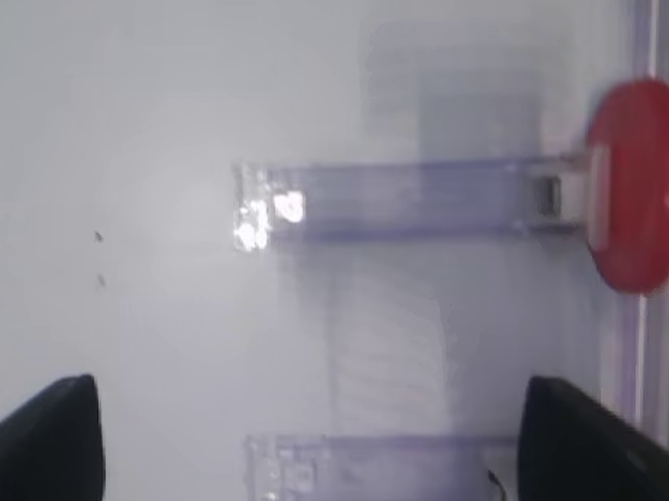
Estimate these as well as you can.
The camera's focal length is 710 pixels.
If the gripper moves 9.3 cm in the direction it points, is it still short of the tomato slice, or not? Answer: yes
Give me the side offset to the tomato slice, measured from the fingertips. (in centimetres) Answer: right by 11.8 cm
